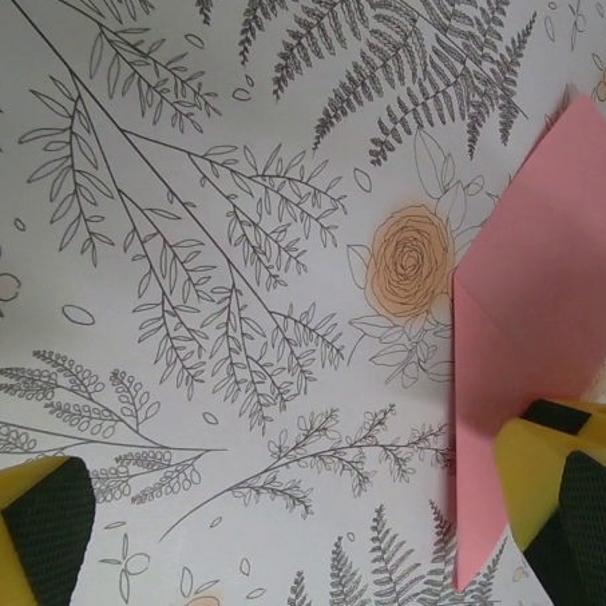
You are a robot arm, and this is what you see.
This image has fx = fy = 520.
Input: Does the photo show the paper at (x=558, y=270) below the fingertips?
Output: No
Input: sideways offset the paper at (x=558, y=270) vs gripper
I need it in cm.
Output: Right 10 cm
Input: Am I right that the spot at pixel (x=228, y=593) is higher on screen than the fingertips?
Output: No
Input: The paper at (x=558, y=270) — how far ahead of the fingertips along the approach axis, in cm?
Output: 13 cm
